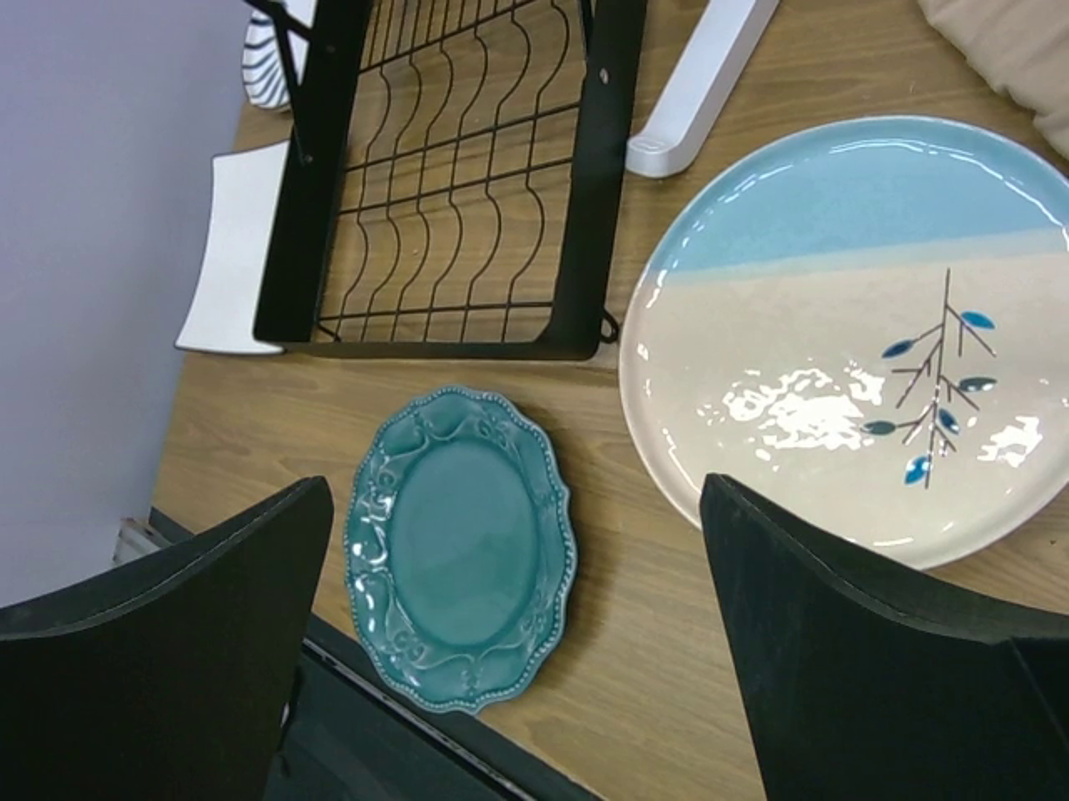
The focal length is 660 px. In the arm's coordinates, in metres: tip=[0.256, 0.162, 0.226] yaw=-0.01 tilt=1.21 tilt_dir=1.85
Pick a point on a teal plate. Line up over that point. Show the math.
Teal plate: at (458, 529)
Where the gripper would land: (783, 524)
Error right in the image ≈ -0.215 m
Error up in the image ≈ 0.007 m
Image right, in the arm's axes = (cos(yaw), sin(yaw)) = (cos(-0.01), sin(-0.01)) = (1.000, -0.010)
Image up, in the arm's axes = (-sin(yaw), cos(yaw)) = (0.010, 1.000)
Move = error right × image right + error up × image up = -0.215 × (1.000, -0.010) + 0.007 × (0.010, 1.000) = (-0.215, 0.009) m
New position = tip + move = (0.256, 0.162) + (-0.215, 0.009) = (0.041, 0.171) m
Length of the move = √((-0.215)² + 0.009²) = 0.215 m
Lined up to begin with (within 0.02 m)? 0.215 ≥ 0.02, so no
